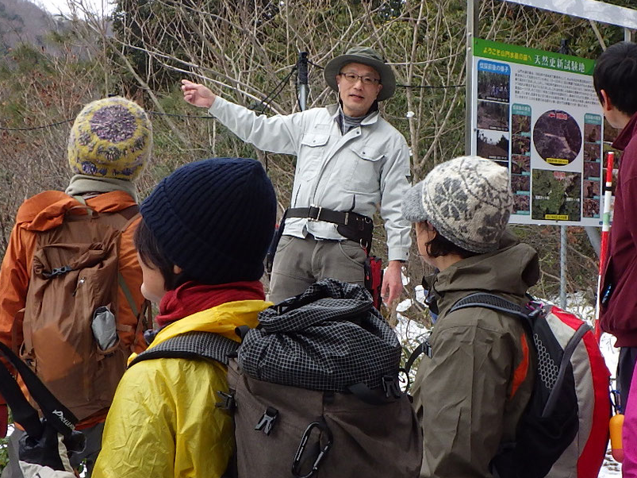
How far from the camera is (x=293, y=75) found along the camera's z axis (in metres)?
9.04

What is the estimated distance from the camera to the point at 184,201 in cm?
173

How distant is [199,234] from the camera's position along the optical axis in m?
1.73

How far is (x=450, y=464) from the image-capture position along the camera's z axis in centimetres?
203

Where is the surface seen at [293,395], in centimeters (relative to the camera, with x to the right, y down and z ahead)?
(-4, 24, 148)

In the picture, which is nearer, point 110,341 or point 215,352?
point 215,352

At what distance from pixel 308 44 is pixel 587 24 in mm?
3692

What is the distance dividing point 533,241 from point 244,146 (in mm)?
3036

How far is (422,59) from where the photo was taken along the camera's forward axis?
364 inches

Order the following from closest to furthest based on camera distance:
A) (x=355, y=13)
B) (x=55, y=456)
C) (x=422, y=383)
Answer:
(x=55, y=456) → (x=422, y=383) → (x=355, y=13)

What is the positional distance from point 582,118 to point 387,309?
1669mm

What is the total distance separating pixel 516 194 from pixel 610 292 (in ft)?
6.61

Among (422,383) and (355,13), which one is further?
(355,13)

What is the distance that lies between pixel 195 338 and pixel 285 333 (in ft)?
0.55

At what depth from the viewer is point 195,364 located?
1.58 m

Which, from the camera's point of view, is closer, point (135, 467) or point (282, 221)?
point (135, 467)

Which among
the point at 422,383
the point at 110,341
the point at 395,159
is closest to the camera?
the point at 422,383

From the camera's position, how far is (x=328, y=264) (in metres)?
4.58

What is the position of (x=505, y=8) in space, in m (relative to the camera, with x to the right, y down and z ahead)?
(2.09, -2.56, 10.87)

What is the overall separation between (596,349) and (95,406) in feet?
5.08

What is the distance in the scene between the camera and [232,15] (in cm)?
1026

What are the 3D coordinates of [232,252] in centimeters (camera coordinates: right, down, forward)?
(-15, 2, 174)

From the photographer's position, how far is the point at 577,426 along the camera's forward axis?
6.93 feet
